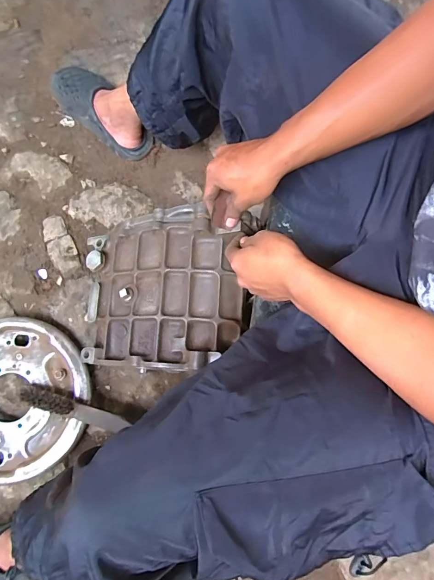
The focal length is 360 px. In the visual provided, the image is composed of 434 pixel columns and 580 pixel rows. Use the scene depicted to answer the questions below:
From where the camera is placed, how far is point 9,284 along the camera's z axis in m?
0.737

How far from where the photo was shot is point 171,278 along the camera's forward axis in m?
0.548

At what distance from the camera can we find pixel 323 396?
315mm

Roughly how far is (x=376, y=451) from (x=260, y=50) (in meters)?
0.429

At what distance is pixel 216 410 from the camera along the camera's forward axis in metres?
0.299

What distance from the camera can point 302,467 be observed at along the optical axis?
276 millimetres

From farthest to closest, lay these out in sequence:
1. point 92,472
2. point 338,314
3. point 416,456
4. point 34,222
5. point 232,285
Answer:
point 34,222, point 232,285, point 338,314, point 416,456, point 92,472

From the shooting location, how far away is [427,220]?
0.340 m

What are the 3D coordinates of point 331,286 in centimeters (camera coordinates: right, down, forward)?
(11.4, -0.1, 37.6)

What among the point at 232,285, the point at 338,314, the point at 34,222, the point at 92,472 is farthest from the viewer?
the point at 34,222

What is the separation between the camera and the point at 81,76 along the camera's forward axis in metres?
0.826

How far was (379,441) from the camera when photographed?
11.75 inches

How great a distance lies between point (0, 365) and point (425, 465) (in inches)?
26.89

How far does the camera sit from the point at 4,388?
671mm

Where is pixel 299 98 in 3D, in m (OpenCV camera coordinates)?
(0.094, -0.220, 0.448)

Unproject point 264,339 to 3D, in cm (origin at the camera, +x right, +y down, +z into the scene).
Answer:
(5.2, 5.7, 40.5)

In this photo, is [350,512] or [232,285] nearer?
[350,512]

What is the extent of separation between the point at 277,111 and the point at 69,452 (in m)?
0.649

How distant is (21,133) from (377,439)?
940mm

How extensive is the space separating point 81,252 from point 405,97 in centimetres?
62.0

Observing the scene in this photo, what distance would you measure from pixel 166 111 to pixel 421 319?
540 mm

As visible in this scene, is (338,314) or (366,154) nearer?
(338,314)
